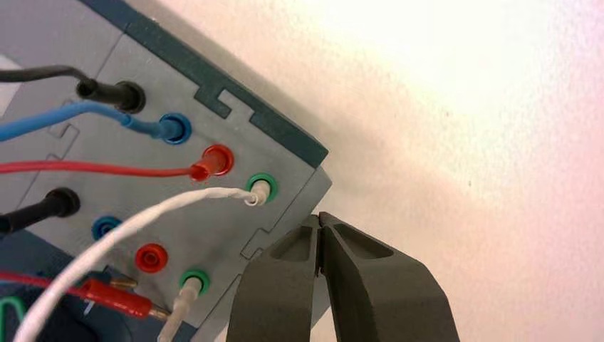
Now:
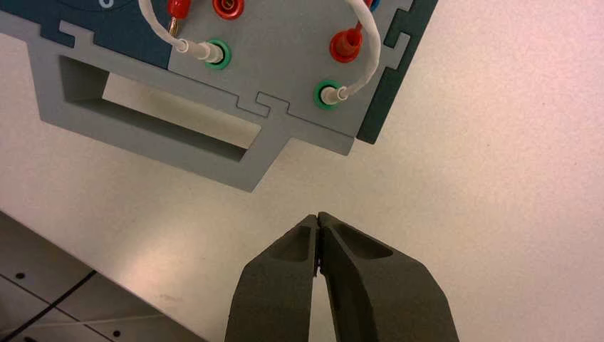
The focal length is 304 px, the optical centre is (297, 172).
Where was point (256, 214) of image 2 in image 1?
out of view
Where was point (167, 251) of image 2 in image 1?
out of view
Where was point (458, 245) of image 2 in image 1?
out of view
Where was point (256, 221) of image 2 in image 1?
out of view
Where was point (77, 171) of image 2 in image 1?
out of view
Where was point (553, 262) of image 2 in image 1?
out of view
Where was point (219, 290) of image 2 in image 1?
out of view
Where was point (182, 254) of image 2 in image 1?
out of view
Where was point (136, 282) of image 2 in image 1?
out of view
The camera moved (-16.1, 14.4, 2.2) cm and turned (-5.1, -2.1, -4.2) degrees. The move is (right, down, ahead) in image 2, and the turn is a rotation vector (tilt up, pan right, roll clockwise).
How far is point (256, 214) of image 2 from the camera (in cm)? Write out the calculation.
Match in image 1: out of view, so can't triangulate
Estimated depth ≈ 26.1 cm
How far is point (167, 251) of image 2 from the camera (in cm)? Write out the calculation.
Match in image 1: out of view, so can't triangulate
Estimated depth ≈ 27.5 cm
